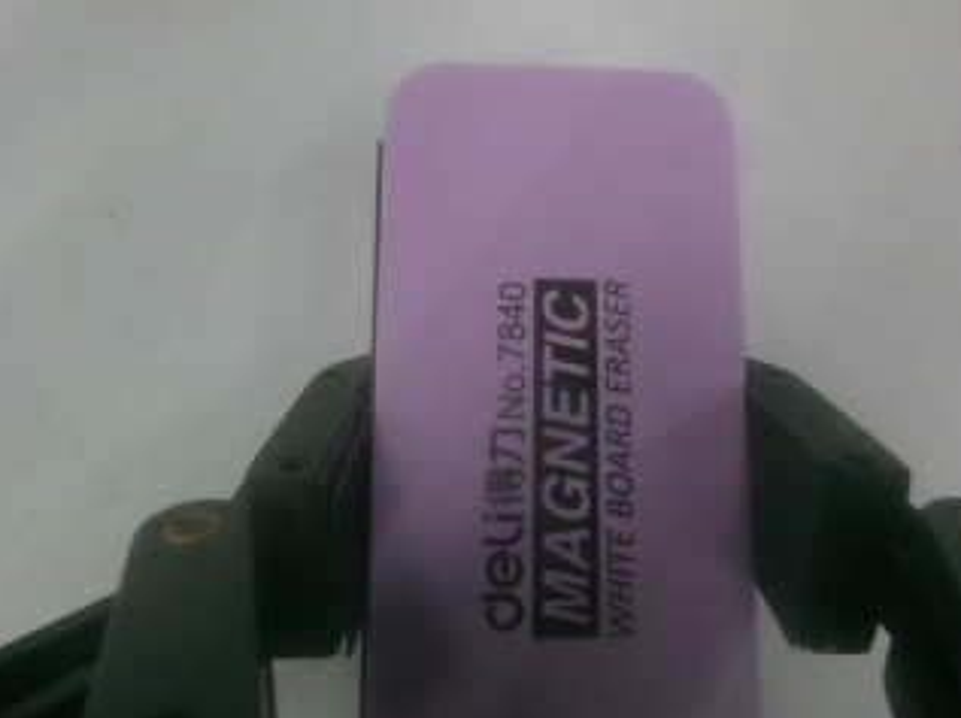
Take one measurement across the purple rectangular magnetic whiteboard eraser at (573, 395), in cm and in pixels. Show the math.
Real span ≈ 4.2 cm
Edges: (377, 395), (741, 395)
Apparent span = 741 - 377 = 364 px
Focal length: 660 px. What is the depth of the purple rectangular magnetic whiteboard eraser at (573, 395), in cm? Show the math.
Distance = focal length × real span / apparent span = 660 × 4.2 / 364 = 7.6 cm
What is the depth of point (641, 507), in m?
0.074
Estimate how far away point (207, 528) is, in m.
0.064
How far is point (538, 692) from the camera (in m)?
0.070
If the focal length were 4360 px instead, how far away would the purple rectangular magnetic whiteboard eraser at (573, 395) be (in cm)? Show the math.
Distance = focal length × real span / apparent span = 4360 × 4.2 / 364 = 50.3 cm
